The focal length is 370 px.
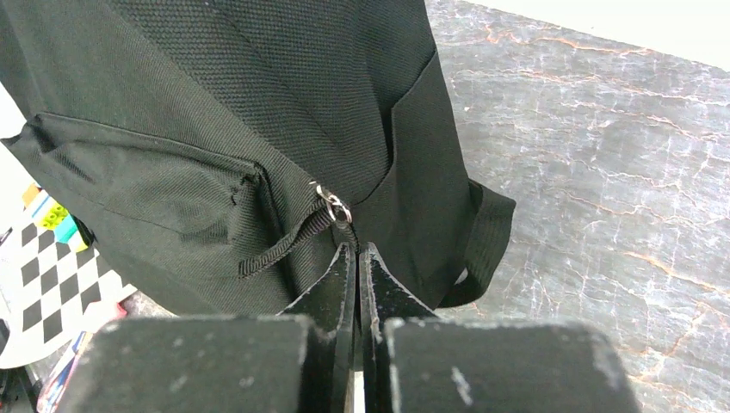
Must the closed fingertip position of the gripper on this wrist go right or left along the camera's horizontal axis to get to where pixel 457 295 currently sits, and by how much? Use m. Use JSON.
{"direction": "right", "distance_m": 0.084}

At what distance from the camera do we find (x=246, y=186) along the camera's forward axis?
15.6 centimetres

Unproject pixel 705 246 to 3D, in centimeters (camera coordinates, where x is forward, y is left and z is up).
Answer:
(28.2, -26.2, -3.0)

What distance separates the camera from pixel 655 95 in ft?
1.076

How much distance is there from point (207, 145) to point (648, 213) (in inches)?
13.16

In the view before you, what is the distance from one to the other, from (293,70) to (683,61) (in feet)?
1.246

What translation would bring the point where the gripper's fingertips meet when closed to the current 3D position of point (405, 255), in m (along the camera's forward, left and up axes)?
(0.080, -0.028, -0.012)

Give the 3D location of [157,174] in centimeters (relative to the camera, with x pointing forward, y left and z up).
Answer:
(17.4, 9.7, 1.6)

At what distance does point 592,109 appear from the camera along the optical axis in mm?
344

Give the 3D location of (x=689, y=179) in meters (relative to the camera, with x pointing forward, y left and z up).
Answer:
(0.299, -0.265, 0.023)

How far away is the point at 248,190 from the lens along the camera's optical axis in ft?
0.512

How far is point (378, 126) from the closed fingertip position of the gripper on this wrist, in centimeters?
5.3

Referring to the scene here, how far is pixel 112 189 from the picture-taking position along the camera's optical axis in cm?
18.8

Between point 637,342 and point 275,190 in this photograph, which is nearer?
point 275,190

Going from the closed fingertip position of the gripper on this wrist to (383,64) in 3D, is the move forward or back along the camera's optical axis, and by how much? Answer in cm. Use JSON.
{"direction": "forward", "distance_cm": 2.7}

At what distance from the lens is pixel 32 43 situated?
0.644 ft

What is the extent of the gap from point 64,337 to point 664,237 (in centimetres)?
69.1

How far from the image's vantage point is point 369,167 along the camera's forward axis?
0.155 m

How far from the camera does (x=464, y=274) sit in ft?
1.065

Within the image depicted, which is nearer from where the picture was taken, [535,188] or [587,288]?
[587,288]

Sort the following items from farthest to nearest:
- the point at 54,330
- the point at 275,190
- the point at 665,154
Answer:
the point at 54,330
the point at 665,154
the point at 275,190

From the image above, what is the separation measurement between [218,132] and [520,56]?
0.346 m

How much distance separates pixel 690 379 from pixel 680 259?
3.37 inches

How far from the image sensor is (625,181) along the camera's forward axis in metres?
0.315

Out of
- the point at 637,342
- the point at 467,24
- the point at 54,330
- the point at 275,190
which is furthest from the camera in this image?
the point at 54,330

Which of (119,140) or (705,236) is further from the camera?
(705,236)

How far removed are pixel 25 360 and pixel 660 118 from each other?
796 millimetres
